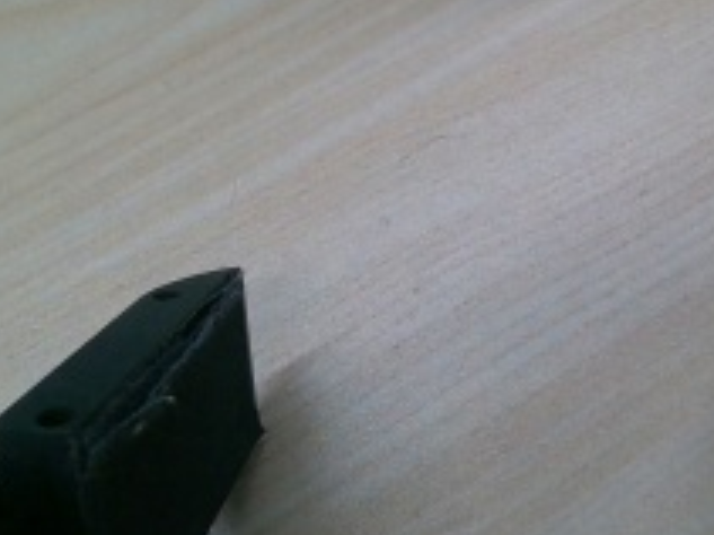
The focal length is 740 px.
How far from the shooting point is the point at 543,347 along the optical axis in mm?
103

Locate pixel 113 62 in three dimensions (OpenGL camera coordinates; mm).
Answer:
(-43, 37, -142)

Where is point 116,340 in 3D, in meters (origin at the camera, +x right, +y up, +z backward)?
(-0.023, -0.007, -0.076)

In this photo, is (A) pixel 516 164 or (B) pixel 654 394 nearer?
(B) pixel 654 394

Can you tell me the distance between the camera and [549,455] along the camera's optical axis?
0.10 m

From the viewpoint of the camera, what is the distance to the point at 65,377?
0.233ft

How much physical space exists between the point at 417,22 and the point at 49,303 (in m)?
0.08

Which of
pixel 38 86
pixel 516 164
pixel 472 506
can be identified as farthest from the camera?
pixel 38 86

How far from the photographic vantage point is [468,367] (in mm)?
103

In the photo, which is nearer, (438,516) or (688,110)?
(438,516)

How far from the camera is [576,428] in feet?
0.32

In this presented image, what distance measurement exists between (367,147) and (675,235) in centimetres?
5.2

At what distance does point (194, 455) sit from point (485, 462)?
39 mm

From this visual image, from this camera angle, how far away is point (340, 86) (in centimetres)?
13.2

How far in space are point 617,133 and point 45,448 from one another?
0.10m

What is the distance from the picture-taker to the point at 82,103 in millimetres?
139

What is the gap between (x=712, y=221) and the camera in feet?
0.35

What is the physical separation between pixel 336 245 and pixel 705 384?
5.9 cm

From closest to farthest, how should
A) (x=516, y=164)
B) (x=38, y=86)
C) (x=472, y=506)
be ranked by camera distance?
1. (x=472, y=506)
2. (x=516, y=164)
3. (x=38, y=86)

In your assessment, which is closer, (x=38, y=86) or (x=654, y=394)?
(x=654, y=394)

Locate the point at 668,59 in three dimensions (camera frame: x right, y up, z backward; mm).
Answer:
(55, 37, -124)

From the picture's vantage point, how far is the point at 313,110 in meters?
0.13

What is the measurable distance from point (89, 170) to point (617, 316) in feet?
0.29
